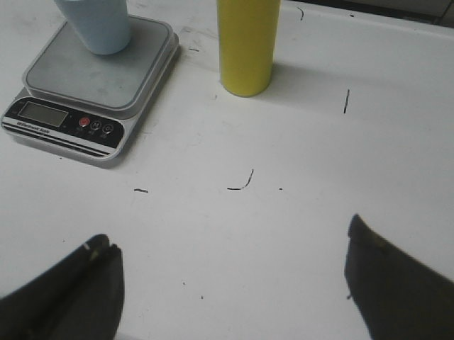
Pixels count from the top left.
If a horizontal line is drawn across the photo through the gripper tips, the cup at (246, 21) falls above it.
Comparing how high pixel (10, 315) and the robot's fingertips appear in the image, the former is lower.
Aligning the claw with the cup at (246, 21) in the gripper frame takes 1.6 centimetres to the right and 7.9 centimetres up.
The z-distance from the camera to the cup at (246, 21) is 33.7 centimetres.
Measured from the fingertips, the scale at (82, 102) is 32.9 centimetres away.
